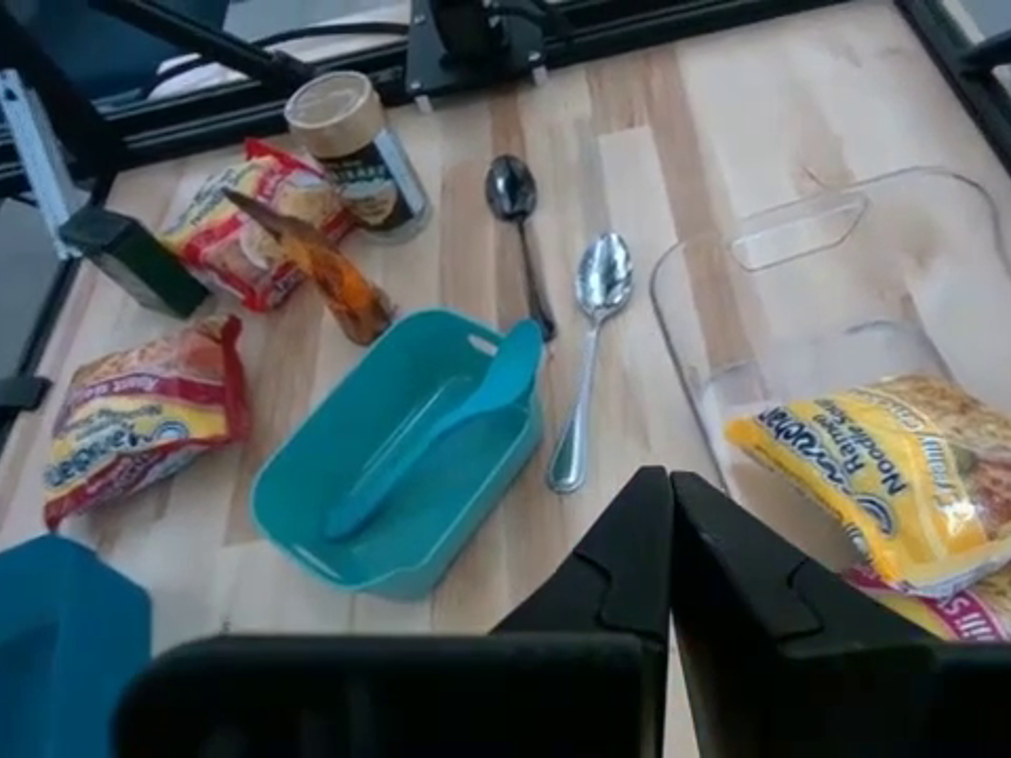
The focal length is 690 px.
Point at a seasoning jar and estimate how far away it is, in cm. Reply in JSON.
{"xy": [333, 112], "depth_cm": 45.5}
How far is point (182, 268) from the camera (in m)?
0.498
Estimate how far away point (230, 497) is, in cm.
42.7
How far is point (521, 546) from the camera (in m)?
0.378
